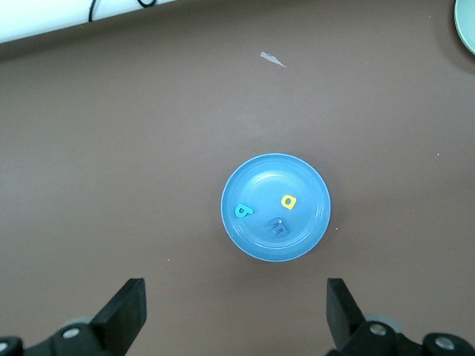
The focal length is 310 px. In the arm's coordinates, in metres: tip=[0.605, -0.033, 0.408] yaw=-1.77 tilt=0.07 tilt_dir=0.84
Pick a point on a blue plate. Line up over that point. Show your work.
Blue plate: at (276, 197)
Going straight down, the gripper lands at: (265, 190)
Error right in the image ≈ 0.020 m
Error up in the image ≈ -0.012 m
Image right, in the arm's axes = (cos(yaw), sin(yaw)) = (cos(-1.77), sin(-1.77)) = (-0.198, -0.980)
Image up, in the arm's axes = (-sin(yaw), cos(yaw)) = (0.980, -0.198)
Move = error right · image right + error up · image up = 0.020 · (-0.198, -0.980) + (-0.012) · (0.980, -0.198) = (-0.016, -0.017) m
Goal = tip + move = (0.605, -0.033) + (-0.016, -0.017) = (0.589, -0.050) m
Length of the move = √((-0.016)² + (-0.017)²) = 0.023 m
Lined up to begin with (within 0.02 m)? 0.023 ≥ 0.02, so no
